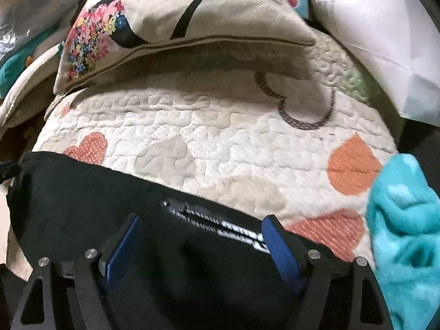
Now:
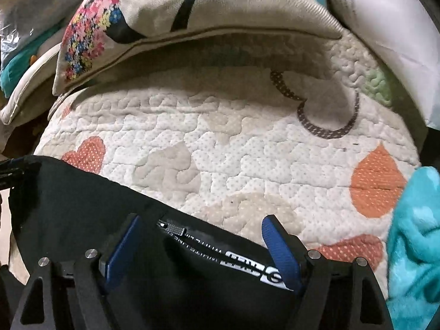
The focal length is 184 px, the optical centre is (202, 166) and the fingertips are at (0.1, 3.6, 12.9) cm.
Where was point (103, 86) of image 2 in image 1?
[103, 87]
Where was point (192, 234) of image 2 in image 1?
[192, 209]
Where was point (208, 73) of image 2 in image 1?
[199, 75]
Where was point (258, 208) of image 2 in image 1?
[247, 188]
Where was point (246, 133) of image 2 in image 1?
[234, 126]
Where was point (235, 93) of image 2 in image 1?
[223, 92]
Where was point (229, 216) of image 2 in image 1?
[222, 194]
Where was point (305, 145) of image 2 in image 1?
[285, 135]
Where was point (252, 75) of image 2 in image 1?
[238, 76]
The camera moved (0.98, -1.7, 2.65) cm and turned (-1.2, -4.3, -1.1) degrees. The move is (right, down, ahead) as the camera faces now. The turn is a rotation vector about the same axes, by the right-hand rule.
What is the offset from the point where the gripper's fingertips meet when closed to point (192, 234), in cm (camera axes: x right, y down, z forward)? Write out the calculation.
Same point in image 1: (192, 209)
Lens distortion: too large to triangulate
Estimated depth ≈ 13.1 cm
Right of the camera ≈ -0.7 cm
Down from the camera ≈ 5.1 cm
Offset = (right, down, depth) - fingertips = (-0.7, 5.1, 13.1) - (0.1, 3.6, 12.9) = (-0.8, 1.5, 0.2) cm
Would closing now pinch that exact spot? maybe
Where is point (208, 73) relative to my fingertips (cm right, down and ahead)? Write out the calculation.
Same point in image 1: (199, 75)
Lens distortion: too large to triangulate
Estimated depth ≈ 20.3 cm
Right of the camera ≈ 0.7 cm
Down from the camera ≈ -11.3 cm
Offset = (right, down, depth) - fingertips = (0.7, -11.3, 20.3) - (0.1, 3.6, 12.9) = (0.6, -14.9, 7.4) cm
Would closing now pinch that exact spot? no
